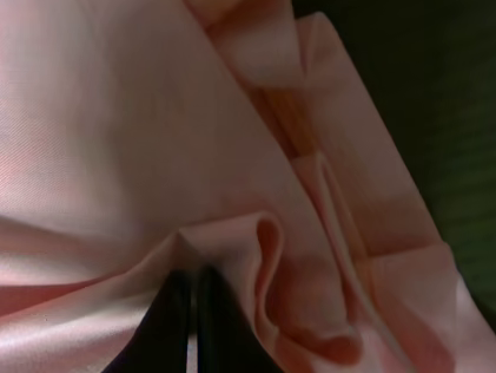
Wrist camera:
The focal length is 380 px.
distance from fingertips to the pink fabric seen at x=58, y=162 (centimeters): 4.8
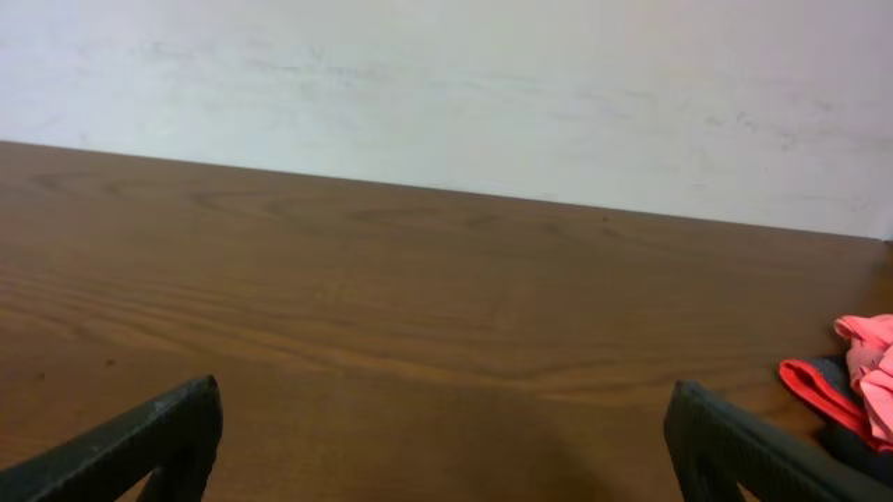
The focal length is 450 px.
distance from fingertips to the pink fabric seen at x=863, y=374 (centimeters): 33.2
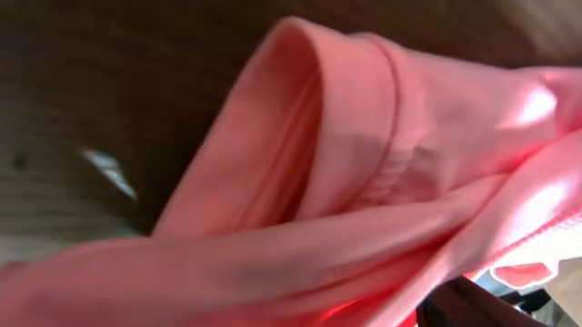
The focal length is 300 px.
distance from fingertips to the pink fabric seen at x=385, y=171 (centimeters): 4.8
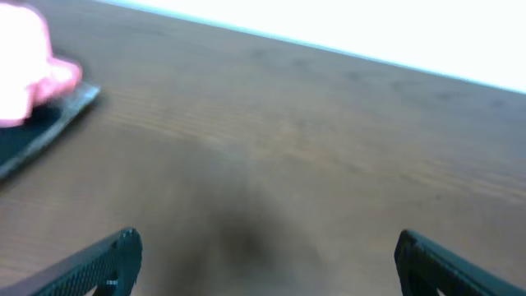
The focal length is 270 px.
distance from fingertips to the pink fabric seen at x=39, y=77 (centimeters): 26.5
